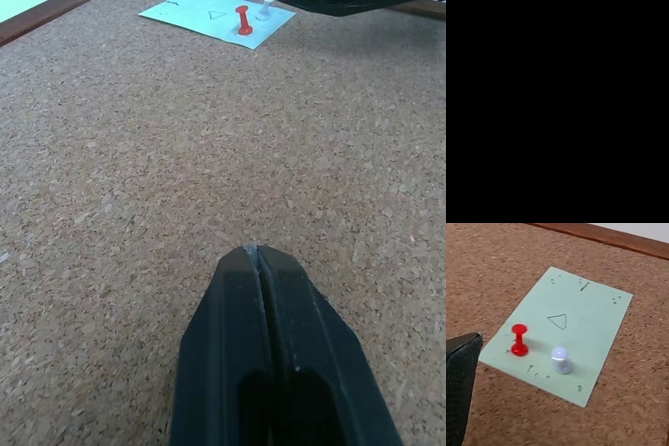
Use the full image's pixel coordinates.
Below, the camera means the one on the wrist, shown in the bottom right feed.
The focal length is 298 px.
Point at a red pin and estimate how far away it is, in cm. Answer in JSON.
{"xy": [519, 340], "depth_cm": 12.8}
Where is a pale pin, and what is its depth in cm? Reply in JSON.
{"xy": [560, 359], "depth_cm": 12.5}
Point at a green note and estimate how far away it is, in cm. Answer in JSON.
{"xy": [556, 335], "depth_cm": 14.0}
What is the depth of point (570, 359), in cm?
13.0
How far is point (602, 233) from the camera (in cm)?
20.6
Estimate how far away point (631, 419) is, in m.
0.112
